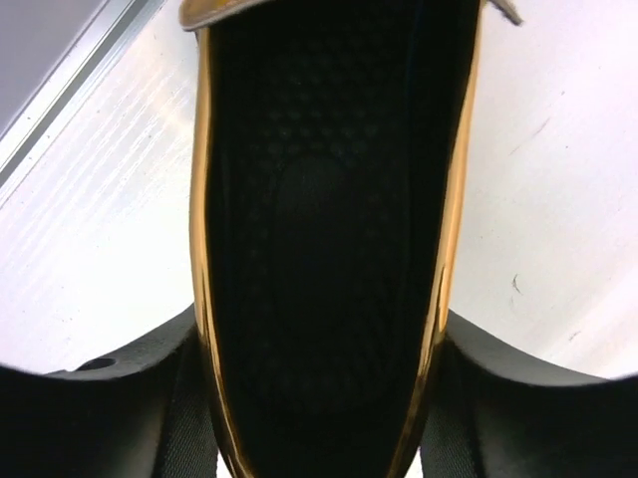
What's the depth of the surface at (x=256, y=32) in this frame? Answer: Approximately 149 millimeters.
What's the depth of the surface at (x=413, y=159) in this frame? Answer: Approximately 158 millimeters.
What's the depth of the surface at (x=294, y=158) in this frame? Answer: Approximately 156 millimeters.
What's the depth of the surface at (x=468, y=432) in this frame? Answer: Approximately 84 millimeters.
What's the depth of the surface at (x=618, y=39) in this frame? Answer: Approximately 163 millimeters.
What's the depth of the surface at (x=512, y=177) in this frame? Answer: Approximately 173 millimeters.
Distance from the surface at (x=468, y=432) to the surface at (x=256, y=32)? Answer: Approximately 150 millimeters.
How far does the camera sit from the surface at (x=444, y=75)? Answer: Approximately 156 millimeters.
